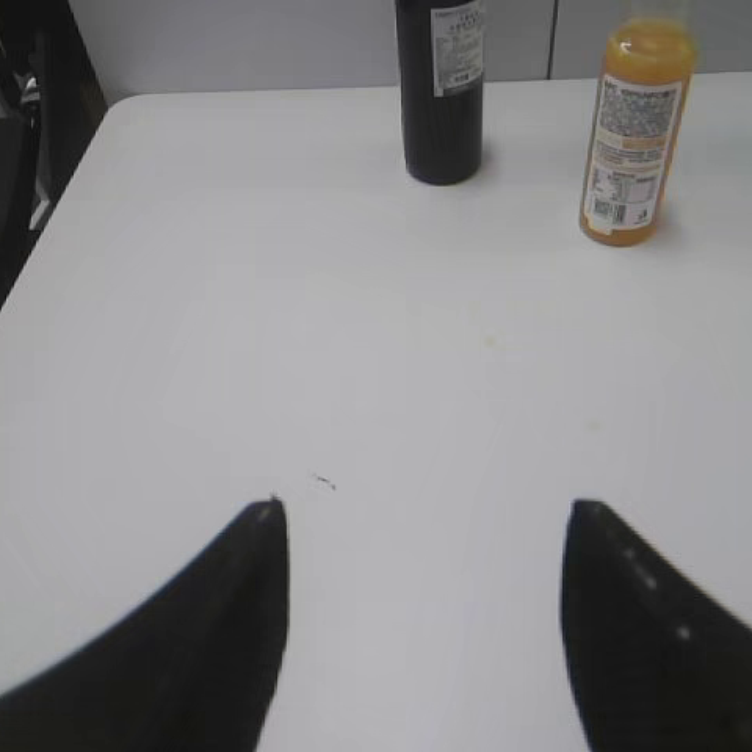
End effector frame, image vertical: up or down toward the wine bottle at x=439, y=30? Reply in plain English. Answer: Go up to aim at the wine bottle at x=439, y=30.
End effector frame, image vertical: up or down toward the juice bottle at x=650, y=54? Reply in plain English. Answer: Go up to aim at the juice bottle at x=650, y=54.
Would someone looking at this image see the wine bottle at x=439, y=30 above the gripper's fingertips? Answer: Yes.
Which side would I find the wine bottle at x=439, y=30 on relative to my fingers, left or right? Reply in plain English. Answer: Right, I think.
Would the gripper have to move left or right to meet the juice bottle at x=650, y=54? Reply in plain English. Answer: Easy: right.
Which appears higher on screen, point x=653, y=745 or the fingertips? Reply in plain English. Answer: The fingertips are higher in the image.
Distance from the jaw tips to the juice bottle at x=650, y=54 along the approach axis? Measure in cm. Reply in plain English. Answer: 34.7 cm ahead.
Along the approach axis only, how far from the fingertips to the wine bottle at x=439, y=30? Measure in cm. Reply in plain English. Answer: About 42.4 cm.
